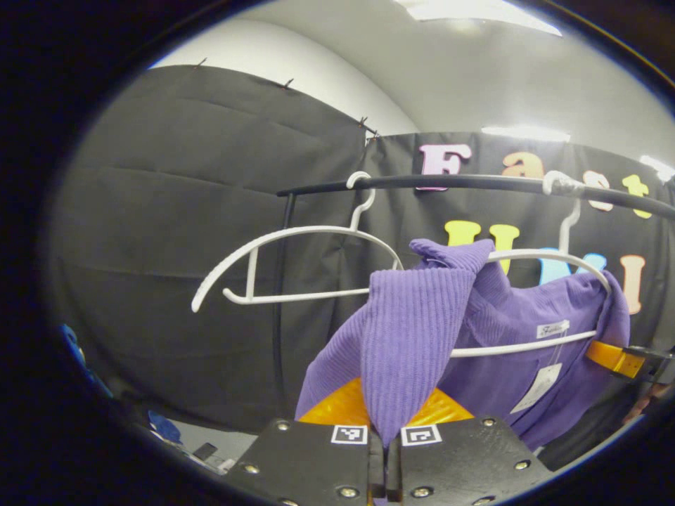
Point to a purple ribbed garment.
column 512, row 330
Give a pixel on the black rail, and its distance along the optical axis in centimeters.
column 476, row 184, 20.2 cm
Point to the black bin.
I don't see a black bin.
